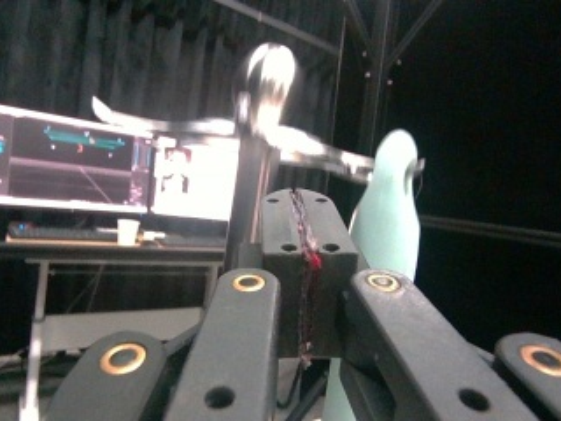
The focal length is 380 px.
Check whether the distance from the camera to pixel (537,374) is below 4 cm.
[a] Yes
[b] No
[b] No
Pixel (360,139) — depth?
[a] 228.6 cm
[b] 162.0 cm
[b] 162.0 cm
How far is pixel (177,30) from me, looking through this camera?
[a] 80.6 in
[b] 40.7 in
[a] 80.6 in
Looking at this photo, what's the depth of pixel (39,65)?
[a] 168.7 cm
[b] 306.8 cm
[a] 168.7 cm
